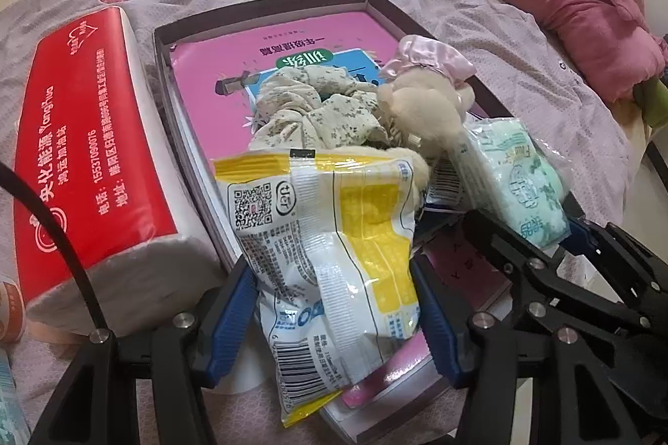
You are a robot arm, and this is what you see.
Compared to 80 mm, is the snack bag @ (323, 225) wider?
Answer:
No
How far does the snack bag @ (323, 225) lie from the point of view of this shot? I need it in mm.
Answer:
Close to 107 mm.
